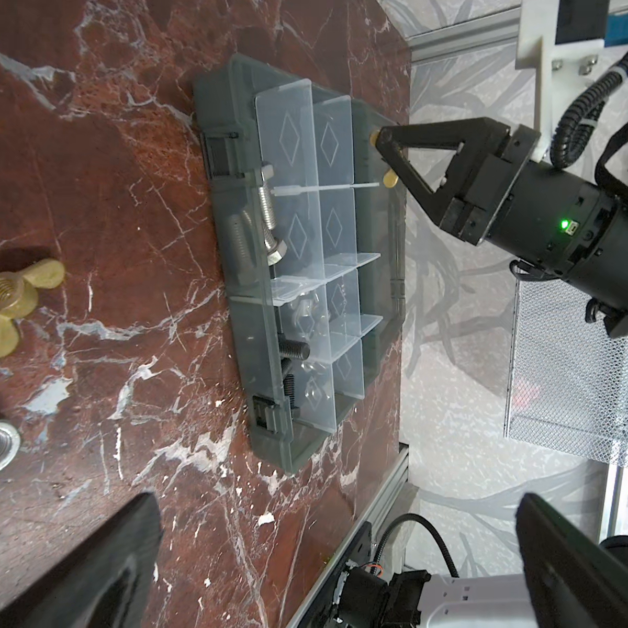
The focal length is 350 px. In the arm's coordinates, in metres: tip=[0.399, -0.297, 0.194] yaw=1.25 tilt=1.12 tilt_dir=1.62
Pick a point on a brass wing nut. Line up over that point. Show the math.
Brass wing nut: at (6, 293)
Spot straight below the gripper: (28, 397)
Offset right in the picture ≈ -0.008 m
Offset up in the picture ≈ 0.051 m
Picture right, in the arm's axes = (cos(yaw), sin(yaw)) = (cos(1.25), sin(1.25)) = (0.315, 0.949)
Picture up, in the arm's axes = (-sin(yaw), cos(yaw)) = (-0.949, 0.315)
Move = offset right × picture right + offset up × picture up = -0.008 × (0.315, 0.949) + 0.051 × (-0.949, 0.315) = (-0.051, 0.008) m
Target = tip + move = (0.399, -0.297) + (-0.051, 0.008) = (0.348, -0.289) m
Distance to move = √((-0.051)² + 0.008²) = 0.052 m
Lined up to begin with (within 0.02 m)? 0.052 ≥ 0.02, so no
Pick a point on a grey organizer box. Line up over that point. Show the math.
Grey organizer box: at (292, 293)
Spot straight below the gripper: (28, 397)
Offset right in the picture ≈ 0.148 m
Offset up in the picture ≈ 0.041 m
Picture right, in the arm's axes = (cos(yaw), sin(yaw)) = (cos(1.25), sin(1.25)) = (0.315, 0.949)
Picture up, in the arm's axes = (-sin(yaw), cos(yaw)) = (-0.949, 0.315)
Move = offset right × picture right + offset up × picture up = 0.148 × (0.315, 0.949) + 0.041 × (-0.949, 0.315) = (0.008, 0.153) m
Target = tip + move = (0.399, -0.297) + (0.008, 0.153) = (0.407, -0.144) m
Distance to move = √(0.008² + 0.153²) = 0.153 m
Lined up to begin with (within 0.02 m)? 0.153 ≥ 0.02, so no
